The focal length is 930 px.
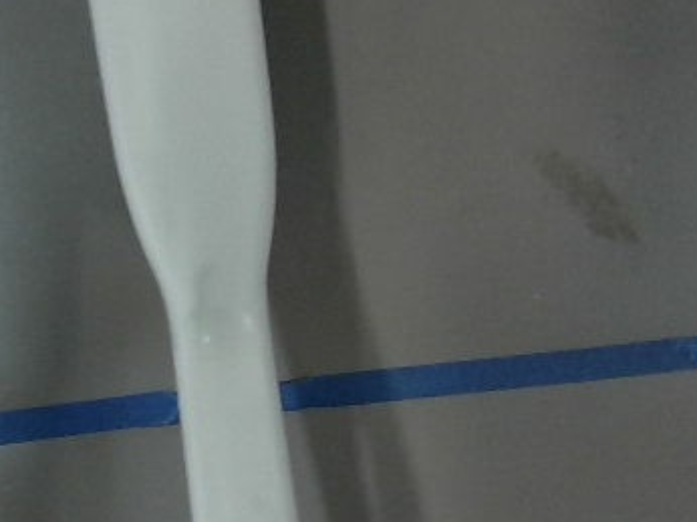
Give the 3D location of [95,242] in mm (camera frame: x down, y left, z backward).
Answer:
(-5, 74, -267)

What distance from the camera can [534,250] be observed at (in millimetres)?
282

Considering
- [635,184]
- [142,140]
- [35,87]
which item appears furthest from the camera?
[635,184]

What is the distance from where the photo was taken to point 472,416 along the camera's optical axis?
287 mm

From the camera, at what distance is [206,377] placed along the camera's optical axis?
211 mm

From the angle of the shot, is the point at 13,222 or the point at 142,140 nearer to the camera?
the point at 142,140

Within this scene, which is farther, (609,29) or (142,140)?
(609,29)

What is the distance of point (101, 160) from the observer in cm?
26.4

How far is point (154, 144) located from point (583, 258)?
139 millimetres

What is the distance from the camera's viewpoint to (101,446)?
0.275 m

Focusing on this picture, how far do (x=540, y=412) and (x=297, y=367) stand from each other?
0.074 meters

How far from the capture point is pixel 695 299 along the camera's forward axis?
0.290 metres

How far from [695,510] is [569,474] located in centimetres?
4.1

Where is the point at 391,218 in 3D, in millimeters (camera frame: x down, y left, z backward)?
(-12, -12, -276)

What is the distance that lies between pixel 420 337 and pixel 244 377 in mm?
82

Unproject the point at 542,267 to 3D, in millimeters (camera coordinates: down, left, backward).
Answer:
(2, -57, -283)

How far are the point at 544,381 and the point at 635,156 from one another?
7.1cm

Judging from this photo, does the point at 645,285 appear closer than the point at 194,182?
No

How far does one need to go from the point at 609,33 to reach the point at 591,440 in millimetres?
120

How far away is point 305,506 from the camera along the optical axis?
284mm

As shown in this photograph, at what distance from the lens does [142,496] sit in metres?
0.278

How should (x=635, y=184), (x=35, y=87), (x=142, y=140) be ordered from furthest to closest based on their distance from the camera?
1. (x=635, y=184)
2. (x=35, y=87)
3. (x=142, y=140)

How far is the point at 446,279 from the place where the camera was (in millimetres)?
280
